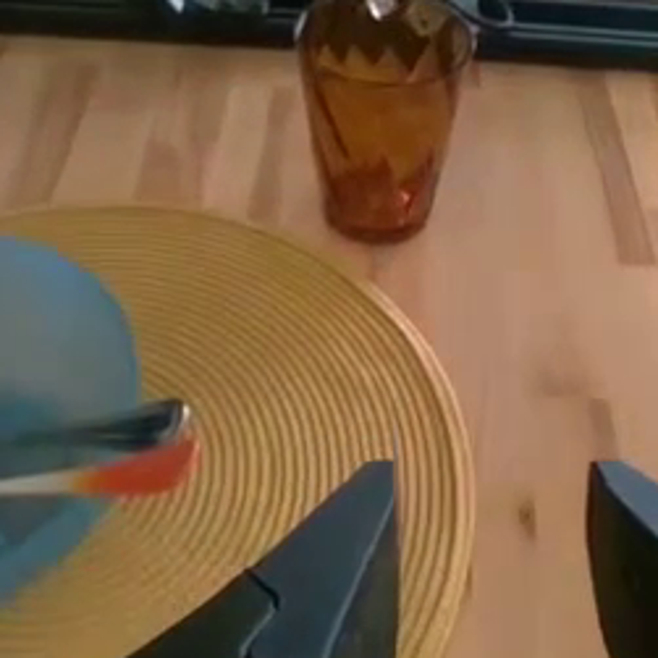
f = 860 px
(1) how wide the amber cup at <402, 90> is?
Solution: 7.1 centimeters
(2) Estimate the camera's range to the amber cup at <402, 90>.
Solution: 39.8 centimeters
